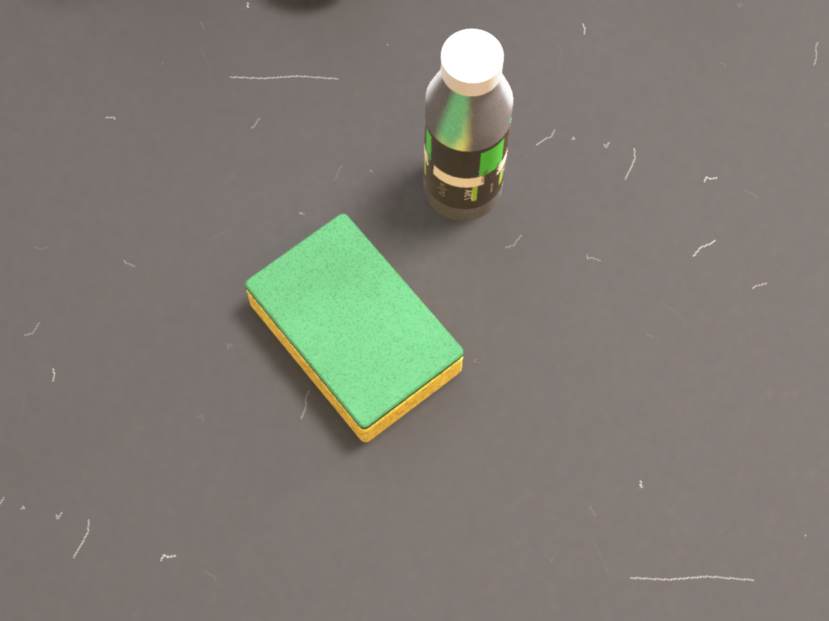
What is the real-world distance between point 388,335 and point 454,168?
0.310 feet

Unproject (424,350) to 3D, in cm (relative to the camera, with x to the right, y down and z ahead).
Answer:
(0.5, 2.1, 79.3)

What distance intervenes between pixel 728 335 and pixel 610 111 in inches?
5.92

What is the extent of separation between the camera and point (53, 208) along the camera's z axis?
85.5cm

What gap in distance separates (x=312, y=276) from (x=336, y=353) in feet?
0.152

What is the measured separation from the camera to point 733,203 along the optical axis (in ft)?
2.815

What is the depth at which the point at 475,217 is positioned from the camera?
85.1 centimetres

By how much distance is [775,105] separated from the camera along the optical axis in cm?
88.2

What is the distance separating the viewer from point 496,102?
0.753 m

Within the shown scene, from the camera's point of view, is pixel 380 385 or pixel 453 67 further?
pixel 380 385

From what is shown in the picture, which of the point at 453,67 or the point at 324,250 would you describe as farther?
the point at 324,250

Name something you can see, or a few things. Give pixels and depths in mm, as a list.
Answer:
- bottle (467,127): 758 mm

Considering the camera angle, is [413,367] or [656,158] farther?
[656,158]

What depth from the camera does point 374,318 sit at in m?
0.800

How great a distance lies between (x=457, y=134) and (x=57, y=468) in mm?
273

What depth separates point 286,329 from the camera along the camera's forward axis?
79.7 centimetres

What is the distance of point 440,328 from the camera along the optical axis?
79.8 centimetres

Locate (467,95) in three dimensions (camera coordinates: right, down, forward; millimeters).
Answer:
(26, -105, 739)
